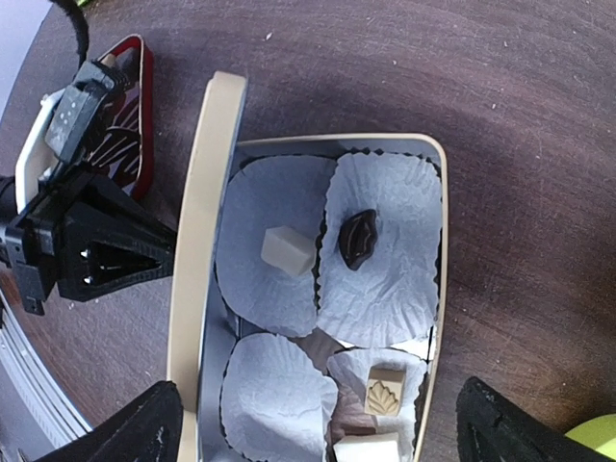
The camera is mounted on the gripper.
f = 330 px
The open tin located at (438,289) vs the spot at (299,100), which is nearer the lens?
the open tin located at (438,289)
I'd like to know the distance between the open tin located at (438,289) and the cream block located at (288,251). [centimetres] Round it.
8 cm
Would the spot at (395,296) be farther from the viewpoint than the spot at (189,415)?
yes
camera distance: the cream block located at (288,251) less than the spot at (202,269)?
no
From the viewpoint of this shot, is the spot at (302,302) under 40 cm away?
yes
